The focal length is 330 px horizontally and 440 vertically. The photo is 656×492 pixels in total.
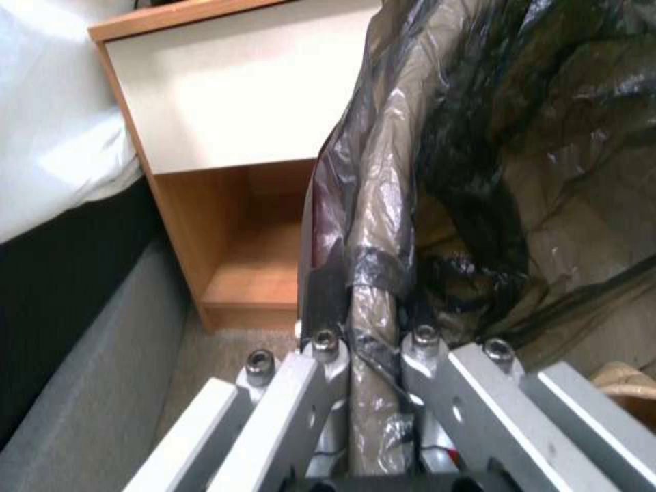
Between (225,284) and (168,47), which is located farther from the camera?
(225,284)

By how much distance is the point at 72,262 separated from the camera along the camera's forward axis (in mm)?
414

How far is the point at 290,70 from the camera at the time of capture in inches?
15.22

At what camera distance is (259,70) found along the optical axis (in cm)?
39.3

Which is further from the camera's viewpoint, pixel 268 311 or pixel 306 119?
pixel 268 311

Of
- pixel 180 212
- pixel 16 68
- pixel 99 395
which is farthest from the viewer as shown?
pixel 180 212

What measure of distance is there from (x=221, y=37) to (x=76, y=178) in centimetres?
21.6

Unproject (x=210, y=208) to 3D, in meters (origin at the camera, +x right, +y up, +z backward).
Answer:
(-0.218, 0.057, -0.629)

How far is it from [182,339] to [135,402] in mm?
141

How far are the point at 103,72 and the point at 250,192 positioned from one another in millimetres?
376

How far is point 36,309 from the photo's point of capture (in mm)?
378

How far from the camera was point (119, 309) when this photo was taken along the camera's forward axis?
1.578 ft

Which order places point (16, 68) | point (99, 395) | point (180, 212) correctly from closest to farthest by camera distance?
1. point (16, 68)
2. point (99, 395)
3. point (180, 212)

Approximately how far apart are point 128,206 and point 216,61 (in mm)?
221

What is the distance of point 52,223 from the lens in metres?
0.384

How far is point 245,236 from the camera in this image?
723mm

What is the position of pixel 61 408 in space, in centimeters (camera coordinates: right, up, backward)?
(-31.3, -14.2, -39.0)

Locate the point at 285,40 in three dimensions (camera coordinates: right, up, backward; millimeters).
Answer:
(-46, 175, -372)

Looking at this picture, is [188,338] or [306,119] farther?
[188,338]

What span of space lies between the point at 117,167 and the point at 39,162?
0.298 feet

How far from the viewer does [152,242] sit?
0.556 metres

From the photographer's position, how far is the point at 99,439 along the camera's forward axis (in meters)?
0.432

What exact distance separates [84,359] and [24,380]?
6.1 centimetres
